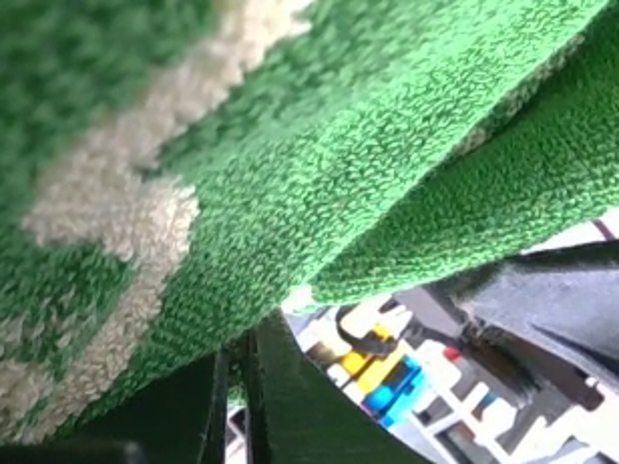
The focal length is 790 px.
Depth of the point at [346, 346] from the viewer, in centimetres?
370.5 centimetres.
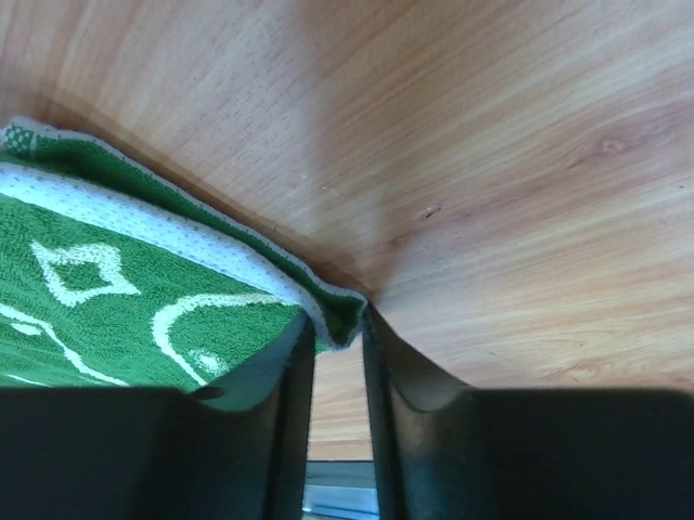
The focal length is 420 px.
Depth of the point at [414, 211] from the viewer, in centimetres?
10.3 centimetres.
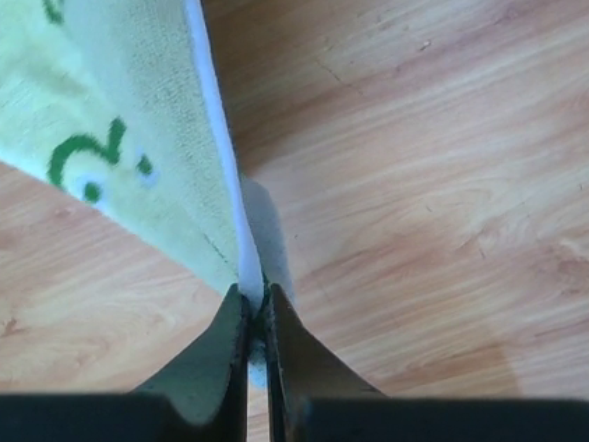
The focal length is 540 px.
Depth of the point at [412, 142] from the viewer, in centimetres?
27.7 centimetres.
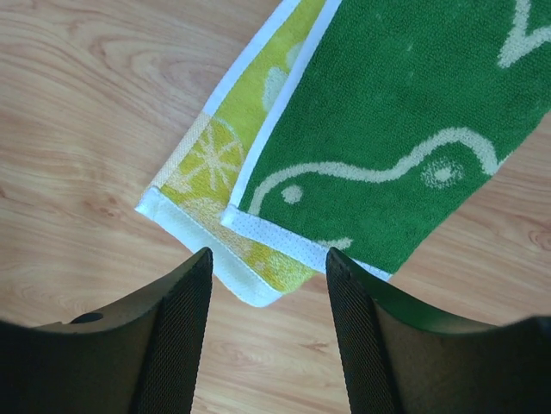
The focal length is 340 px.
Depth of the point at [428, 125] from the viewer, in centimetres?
16.8 centimetres.
